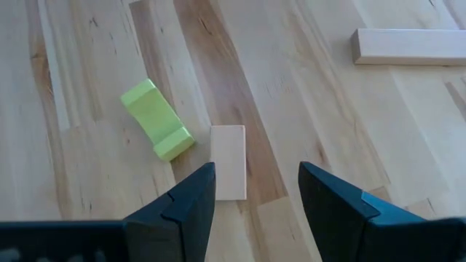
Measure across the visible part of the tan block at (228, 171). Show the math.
Physical size ≈ 6.2 cm
Endpoints: (227, 125), (229, 200)
Apparent size = √((229 - 227)² + (200 - 125)²) = 75 px
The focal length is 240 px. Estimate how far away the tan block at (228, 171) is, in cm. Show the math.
Depth = focal length · physical size / apparent size = 240 · 6.2 / 75 = 19.8 cm
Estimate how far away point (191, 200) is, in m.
0.070
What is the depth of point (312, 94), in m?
0.218
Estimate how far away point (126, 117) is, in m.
0.212
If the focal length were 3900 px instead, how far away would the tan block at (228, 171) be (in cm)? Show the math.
Depth = focal length · physical size / apparent size = 3900 · 6.2 / 75 = 322.4 cm
